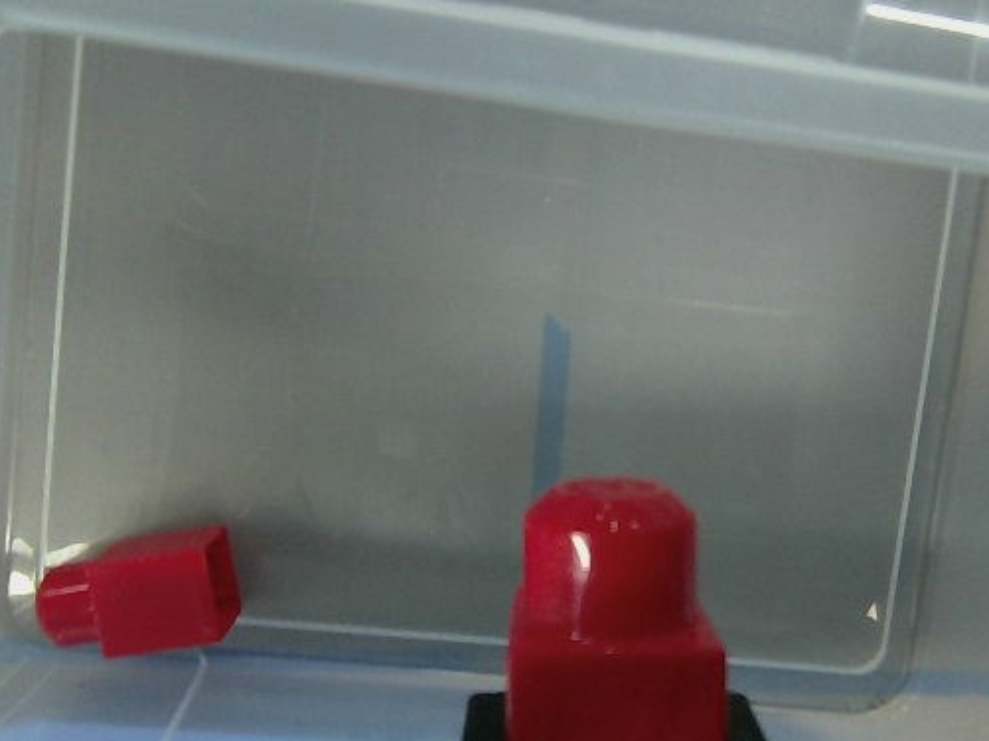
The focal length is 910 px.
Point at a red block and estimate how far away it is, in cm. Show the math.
Position in the image: (616, 718)
Opposite edges: (510, 680), (725, 680)
Apparent size = 725 − 510 = 215 px
Real size ≈ 3.3 cm
Distance from the camera = focal length × real size ÷ apparent size = 910 × 3.3 ÷ 215 = 14.0 cm
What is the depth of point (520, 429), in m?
0.322
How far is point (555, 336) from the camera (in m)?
0.321
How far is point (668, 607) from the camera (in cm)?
14.5
